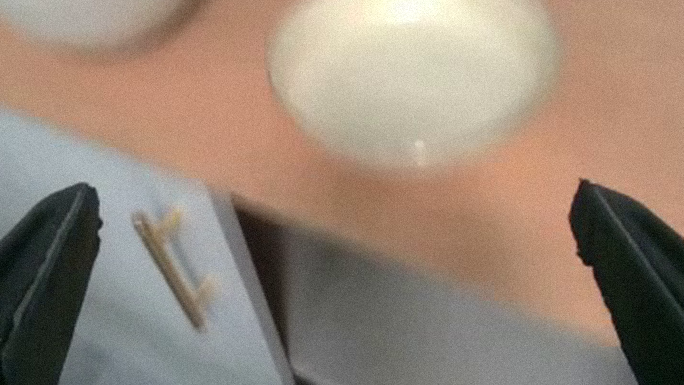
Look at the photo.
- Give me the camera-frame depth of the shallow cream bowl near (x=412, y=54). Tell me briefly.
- Somewhere near 37.4 cm.
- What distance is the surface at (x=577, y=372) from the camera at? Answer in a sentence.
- It's about 59.4 cm away.
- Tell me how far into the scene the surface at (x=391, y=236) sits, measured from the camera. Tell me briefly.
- Approximately 30.2 cm.
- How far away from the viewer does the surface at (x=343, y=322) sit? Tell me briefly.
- 65.0 cm, roughly.
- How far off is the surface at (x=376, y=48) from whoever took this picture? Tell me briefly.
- Around 37.8 cm.
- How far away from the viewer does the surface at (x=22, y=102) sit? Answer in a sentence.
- I'd estimate 38.9 cm.
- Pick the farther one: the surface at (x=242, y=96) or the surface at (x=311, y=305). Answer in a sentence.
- The surface at (x=311, y=305) is deeper.
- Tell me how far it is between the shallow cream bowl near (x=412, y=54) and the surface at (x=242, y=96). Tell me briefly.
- Straight line: 10.3 cm.
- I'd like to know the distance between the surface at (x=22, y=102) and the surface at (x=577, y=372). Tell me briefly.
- Somewhere around 52.2 cm.
